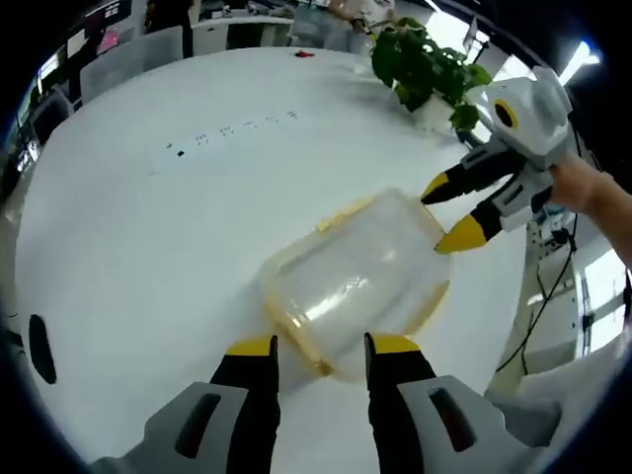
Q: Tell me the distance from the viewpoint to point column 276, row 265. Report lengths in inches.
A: The range from the camera to point column 276, row 265 is 7.9 in.
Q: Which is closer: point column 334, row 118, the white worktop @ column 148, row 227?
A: Between point column 334, row 118 and the white worktop @ column 148, row 227, the lens is nearest to the white worktop @ column 148, row 227.
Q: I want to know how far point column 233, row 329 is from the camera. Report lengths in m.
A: Along the camera's viewing axis, point column 233, row 329 is 0.167 m out.
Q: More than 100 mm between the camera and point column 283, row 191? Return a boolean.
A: True
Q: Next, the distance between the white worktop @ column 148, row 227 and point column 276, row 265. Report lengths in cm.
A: The actual distance between the white worktop @ column 148, row 227 and point column 276, row 265 is close to 15.9 cm.
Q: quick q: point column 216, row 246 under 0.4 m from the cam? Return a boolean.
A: True
